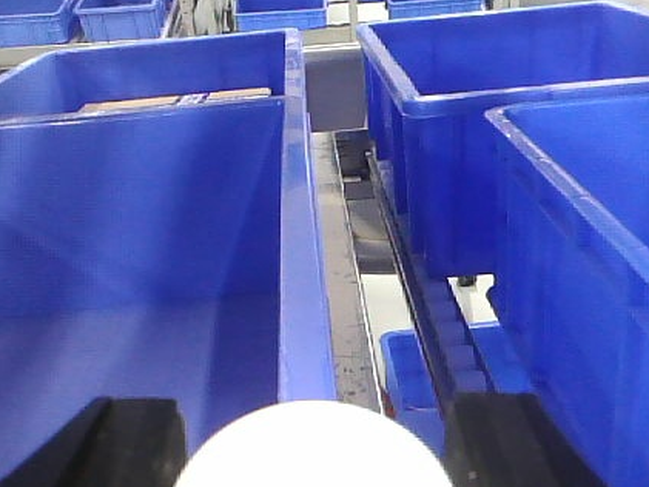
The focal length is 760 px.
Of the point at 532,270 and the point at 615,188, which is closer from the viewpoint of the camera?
the point at 532,270

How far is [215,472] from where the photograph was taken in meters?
0.096

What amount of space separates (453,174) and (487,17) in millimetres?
479

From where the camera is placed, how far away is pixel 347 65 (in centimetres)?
113.7

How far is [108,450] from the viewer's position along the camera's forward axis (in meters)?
0.101

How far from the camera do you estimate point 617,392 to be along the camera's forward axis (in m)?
0.397

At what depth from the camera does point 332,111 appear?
3.771 feet

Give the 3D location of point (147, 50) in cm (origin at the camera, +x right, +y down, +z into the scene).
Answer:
(-23.5, -25.8, 99.6)

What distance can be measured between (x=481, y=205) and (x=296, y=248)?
0.332 metres

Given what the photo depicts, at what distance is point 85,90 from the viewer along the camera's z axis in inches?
39.59

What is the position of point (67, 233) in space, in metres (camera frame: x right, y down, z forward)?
(-0.214, -0.008, 0.625)

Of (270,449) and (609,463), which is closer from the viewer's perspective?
(270,449)

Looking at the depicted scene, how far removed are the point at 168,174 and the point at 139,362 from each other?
0.496 ft

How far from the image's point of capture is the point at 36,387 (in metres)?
0.559

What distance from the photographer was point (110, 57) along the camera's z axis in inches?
39.17

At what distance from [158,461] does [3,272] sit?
1.920 feet

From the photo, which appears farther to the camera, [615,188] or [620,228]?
[615,188]
